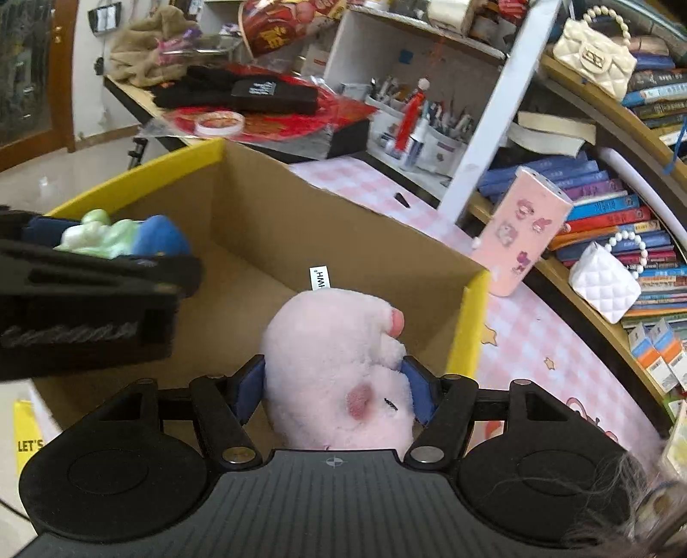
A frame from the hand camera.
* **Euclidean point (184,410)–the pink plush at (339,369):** 0.05 metres
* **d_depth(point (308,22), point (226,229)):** 0.24 metres
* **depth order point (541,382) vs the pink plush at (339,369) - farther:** point (541,382)
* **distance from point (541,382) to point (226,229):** 0.39 metres
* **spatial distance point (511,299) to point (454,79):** 0.59 metres
